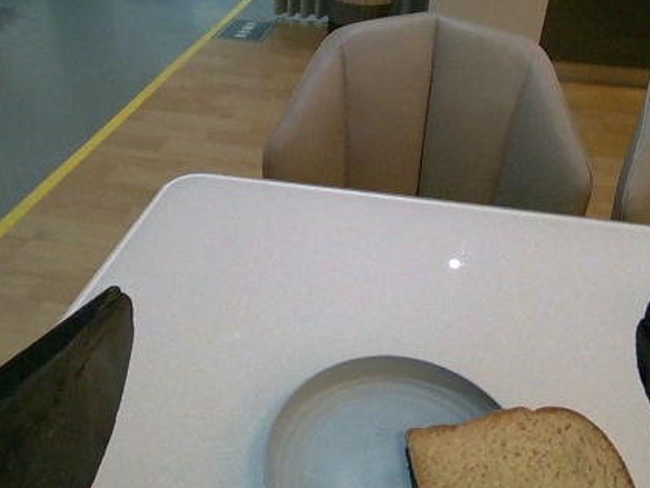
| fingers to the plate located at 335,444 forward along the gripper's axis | 23.6 centimetres |
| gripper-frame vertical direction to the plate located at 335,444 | down |
